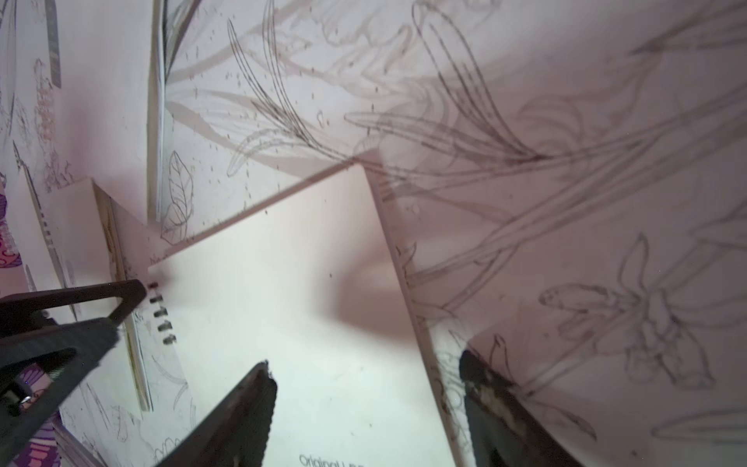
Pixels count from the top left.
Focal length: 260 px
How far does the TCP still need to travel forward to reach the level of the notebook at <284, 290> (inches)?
About 1.7 inches.
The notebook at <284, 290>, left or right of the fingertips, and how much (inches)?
1.7 inches to the left.
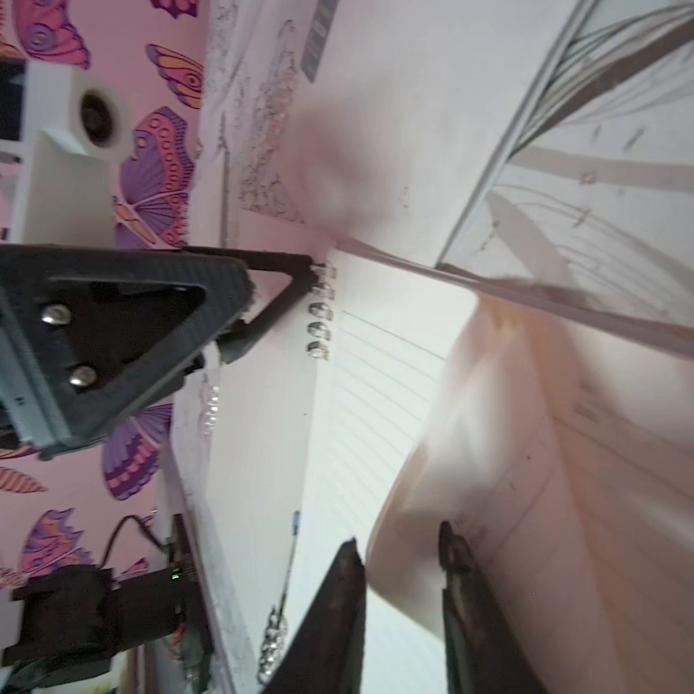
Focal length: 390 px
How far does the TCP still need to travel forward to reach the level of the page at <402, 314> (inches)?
About 3.1 inches.
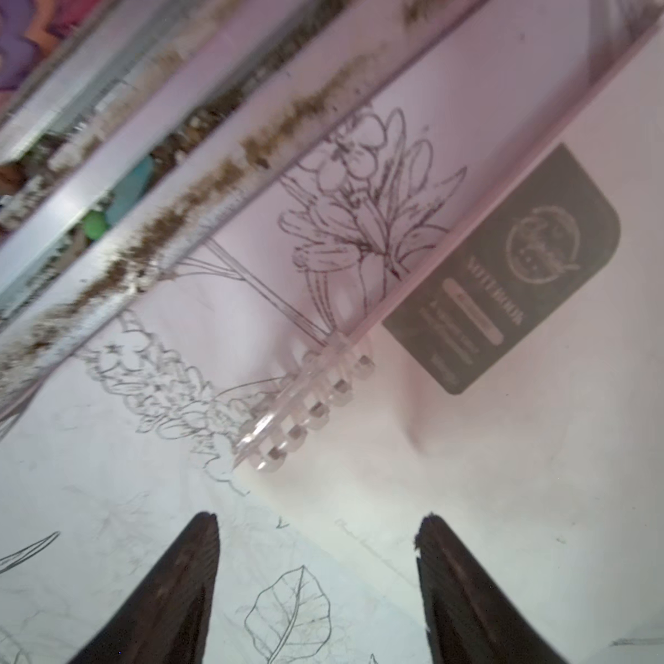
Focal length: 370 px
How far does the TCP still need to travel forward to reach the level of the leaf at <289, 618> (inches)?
About 0.6 inches.
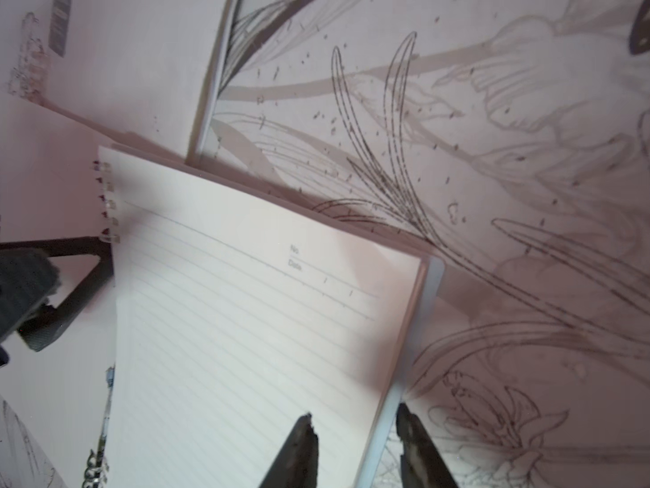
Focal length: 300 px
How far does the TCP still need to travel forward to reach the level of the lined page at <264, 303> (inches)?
About 1.8 inches.
